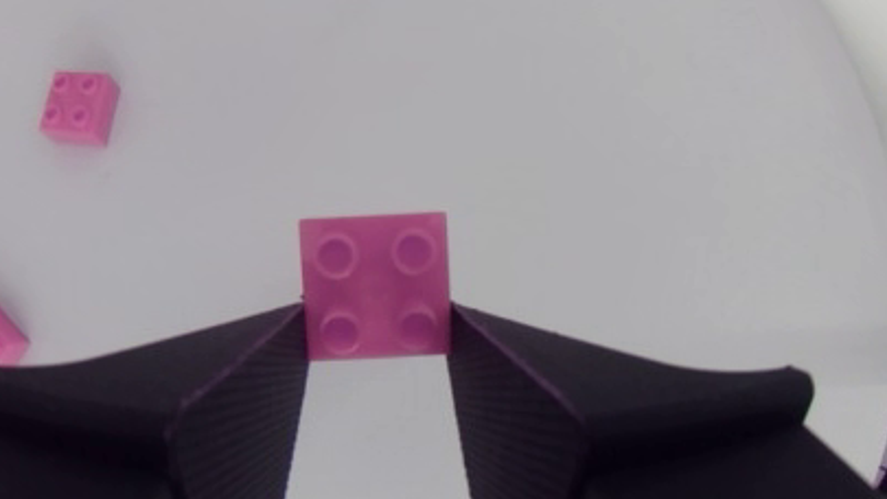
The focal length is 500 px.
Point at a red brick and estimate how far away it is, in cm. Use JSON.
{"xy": [371, 281], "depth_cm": 9.7}
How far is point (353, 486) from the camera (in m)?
0.195
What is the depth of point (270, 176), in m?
0.224
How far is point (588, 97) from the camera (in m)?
0.264
